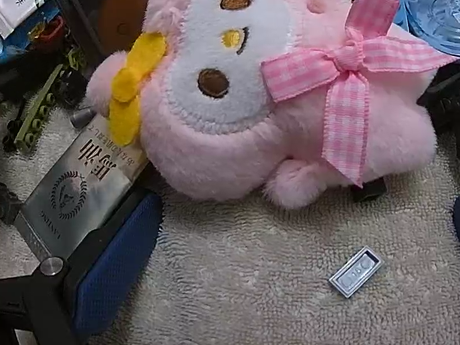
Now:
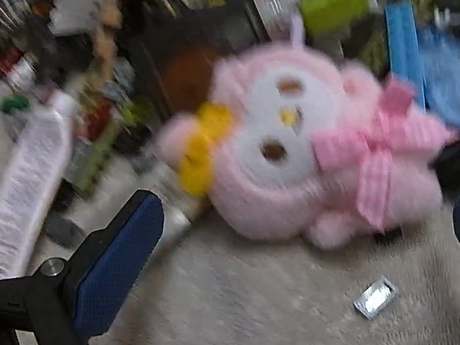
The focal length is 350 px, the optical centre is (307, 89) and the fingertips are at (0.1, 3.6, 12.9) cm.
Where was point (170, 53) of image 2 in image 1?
out of view
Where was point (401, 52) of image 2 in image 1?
out of view
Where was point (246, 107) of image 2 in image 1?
[182, 33]
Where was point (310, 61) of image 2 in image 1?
out of view
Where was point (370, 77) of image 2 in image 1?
out of view
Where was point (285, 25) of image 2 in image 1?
out of view
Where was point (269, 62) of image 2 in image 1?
out of view
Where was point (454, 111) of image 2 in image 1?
[444, 40]
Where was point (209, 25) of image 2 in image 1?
out of view
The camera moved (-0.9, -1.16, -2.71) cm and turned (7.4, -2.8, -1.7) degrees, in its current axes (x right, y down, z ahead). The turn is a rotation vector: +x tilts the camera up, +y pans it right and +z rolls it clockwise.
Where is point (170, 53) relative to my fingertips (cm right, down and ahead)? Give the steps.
In image 1: out of view, so can't triangulate
Depth ≈ 15.3 cm
Right of the camera ≈ -6.3 cm
Down from the camera ≈ -1.6 cm
Offset = (right, down, depth) − fingertips = (-6.3, -1.6, 15.3) − (0.1, 3.6, 12.9) = (-6.4, -5.2, 2.4) cm
Is that point where the fingertips would close? no
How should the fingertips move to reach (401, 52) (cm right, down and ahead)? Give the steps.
In image 1: out of view, so can't triangulate
Depth ≈ 18.2 cm
Right of the camera = (x − centre x) × depth ÷ focal length = (401 − 307) × 18.2 ÷ 350 = 4.9 cm
Down from the camera = (y − centre y) × depth ÷ focal length = (52 − 89) × 18.2 ÷ 350 = -1.9 cm
Offset = (right, down, depth) − fingertips = (4.9, -1.9, 18.2) − (0.1, 3.6, 12.9) = (4.8, -5.5, 5.3) cm
Is that point where the fingertips would close? no
